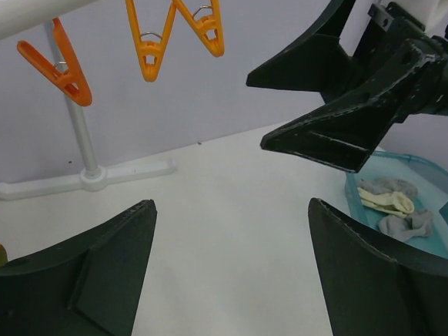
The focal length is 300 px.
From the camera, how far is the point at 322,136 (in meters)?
0.220

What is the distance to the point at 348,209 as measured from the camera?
679mm

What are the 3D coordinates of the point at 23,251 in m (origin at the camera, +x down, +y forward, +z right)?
(0.150, 0.541, -0.361)

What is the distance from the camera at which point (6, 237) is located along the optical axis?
560 mm

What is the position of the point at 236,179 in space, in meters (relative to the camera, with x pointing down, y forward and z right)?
(0.029, 0.726, 0.029)

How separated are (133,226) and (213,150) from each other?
690mm

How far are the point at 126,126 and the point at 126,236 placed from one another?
0.617 metres

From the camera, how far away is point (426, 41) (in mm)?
187

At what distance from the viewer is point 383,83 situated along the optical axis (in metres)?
0.185

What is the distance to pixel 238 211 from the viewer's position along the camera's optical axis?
65.2 centimetres

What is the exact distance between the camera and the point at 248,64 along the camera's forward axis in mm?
747

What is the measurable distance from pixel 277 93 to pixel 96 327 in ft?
2.761

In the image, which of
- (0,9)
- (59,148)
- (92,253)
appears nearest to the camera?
(92,253)

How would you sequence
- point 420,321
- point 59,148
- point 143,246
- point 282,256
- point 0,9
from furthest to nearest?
1. point 59,148
2. point 282,256
3. point 0,9
4. point 143,246
5. point 420,321

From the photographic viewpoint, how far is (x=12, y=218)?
59.1cm

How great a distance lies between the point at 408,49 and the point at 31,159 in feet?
2.232

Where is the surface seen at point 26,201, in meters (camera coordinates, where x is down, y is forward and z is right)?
(0.068, 0.625, -0.410)

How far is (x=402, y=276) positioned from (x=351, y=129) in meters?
0.165

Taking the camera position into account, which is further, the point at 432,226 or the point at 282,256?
the point at 432,226

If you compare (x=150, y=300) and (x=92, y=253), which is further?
(x=150, y=300)

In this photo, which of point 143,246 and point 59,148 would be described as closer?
point 143,246

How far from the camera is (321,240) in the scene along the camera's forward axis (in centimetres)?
12.6

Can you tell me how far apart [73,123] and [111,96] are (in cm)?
10.2
